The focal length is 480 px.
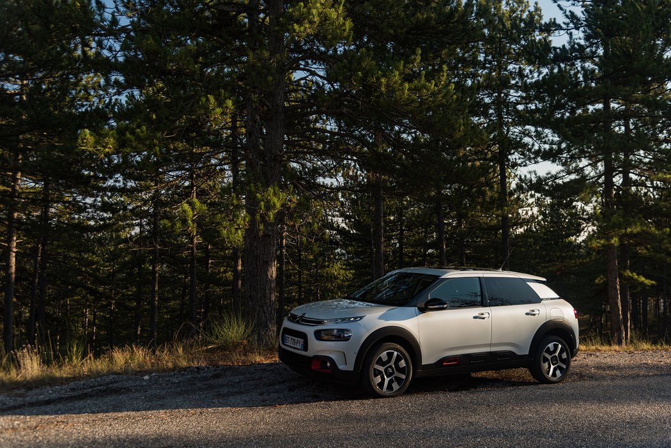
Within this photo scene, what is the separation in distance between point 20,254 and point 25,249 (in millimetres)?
6782

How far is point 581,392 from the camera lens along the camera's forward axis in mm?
6797

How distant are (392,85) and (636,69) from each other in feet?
36.6

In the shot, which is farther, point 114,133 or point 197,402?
point 114,133

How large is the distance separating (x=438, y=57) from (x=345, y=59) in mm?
2870

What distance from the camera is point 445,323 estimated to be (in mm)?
6719

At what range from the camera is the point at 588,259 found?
27.9 metres

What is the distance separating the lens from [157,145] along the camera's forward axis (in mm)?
8844

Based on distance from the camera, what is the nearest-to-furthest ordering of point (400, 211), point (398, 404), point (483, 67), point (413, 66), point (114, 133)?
1. point (398, 404)
2. point (114, 133)
3. point (413, 66)
4. point (483, 67)
5. point (400, 211)

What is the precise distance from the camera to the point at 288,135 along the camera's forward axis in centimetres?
1290

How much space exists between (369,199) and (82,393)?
790cm

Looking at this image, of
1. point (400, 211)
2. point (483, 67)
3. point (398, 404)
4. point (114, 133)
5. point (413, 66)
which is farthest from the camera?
point (400, 211)

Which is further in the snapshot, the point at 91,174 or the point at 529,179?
the point at 529,179

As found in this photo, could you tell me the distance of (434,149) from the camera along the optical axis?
34.9 ft

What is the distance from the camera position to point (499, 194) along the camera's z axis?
11344mm

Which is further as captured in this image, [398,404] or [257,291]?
[257,291]

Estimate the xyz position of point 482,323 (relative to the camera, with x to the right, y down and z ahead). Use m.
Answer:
(2.13, 1.45, 7.00)

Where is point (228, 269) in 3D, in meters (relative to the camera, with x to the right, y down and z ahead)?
(-8.38, 3.55, 37.69)

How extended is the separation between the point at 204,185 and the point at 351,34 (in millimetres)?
4726

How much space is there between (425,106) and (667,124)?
40.3 ft

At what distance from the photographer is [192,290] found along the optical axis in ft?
90.6

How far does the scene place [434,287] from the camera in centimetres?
696

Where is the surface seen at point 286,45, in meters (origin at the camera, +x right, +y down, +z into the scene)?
(-0.98, -3.57, 9.65)
